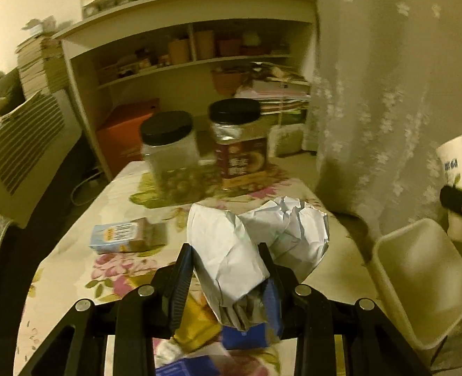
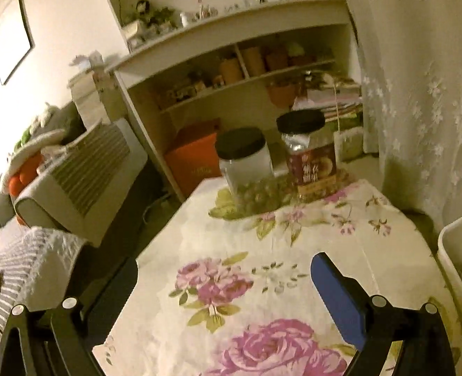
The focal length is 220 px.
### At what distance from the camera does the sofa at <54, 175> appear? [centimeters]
The sofa at <54, 175> sits about 54.1 cm away.

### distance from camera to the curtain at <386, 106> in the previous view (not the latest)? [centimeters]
Its depth is about 39.7 cm.

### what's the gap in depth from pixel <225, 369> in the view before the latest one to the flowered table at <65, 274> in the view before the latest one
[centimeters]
10.6 cm more distance.

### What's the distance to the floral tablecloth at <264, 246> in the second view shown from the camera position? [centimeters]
That's 37.6 cm.

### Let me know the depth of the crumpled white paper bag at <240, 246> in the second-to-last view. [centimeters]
The camera is 9.9 cm from the crumpled white paper bag at <240, 246> in the second-to-last view.

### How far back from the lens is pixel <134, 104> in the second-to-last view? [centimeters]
I'd estimate 100.0 cm.

